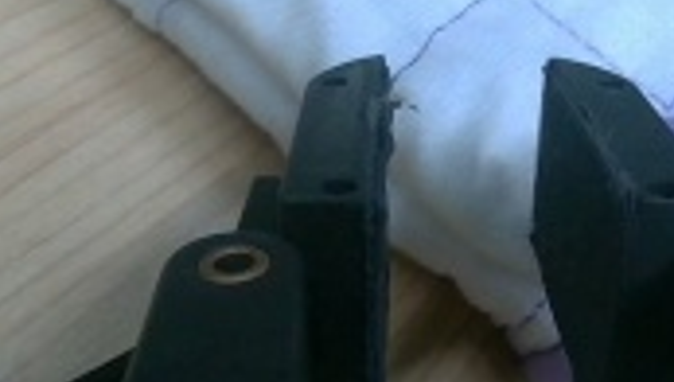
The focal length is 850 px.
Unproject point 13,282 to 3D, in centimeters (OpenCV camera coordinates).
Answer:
(-4.6, 1.3, 12.6)

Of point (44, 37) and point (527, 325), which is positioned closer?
point (527, 325)

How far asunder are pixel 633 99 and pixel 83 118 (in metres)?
0.090

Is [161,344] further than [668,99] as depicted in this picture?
No

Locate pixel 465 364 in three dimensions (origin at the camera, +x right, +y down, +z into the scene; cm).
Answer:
(2.0, 2.6, 13.0)

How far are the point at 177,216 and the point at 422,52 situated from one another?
4.6 centimetres

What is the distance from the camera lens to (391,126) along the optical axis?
0.335 ft

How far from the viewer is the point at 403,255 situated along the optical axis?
137 mm

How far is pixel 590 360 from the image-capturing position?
82mm

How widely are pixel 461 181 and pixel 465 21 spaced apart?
0.035 m

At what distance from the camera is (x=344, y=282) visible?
7.6 centimetres

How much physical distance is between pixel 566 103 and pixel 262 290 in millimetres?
39

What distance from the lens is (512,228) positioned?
103 millimetres

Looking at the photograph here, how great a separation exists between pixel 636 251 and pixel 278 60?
7.3 centimetres

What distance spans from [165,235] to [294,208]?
0.063m

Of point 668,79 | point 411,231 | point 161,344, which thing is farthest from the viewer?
point 668,79

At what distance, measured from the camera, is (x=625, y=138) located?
7.9 cm

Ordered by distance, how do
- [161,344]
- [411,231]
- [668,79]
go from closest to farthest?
[161,344]
[411,231]
[668,79]

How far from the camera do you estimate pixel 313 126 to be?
0.086 metres

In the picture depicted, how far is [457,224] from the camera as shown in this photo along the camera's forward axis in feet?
0.351

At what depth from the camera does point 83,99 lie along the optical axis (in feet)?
0.468

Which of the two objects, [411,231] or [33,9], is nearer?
[411,231]

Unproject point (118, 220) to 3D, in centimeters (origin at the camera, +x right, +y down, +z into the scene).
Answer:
(-3.3, 0.4, 13.3)
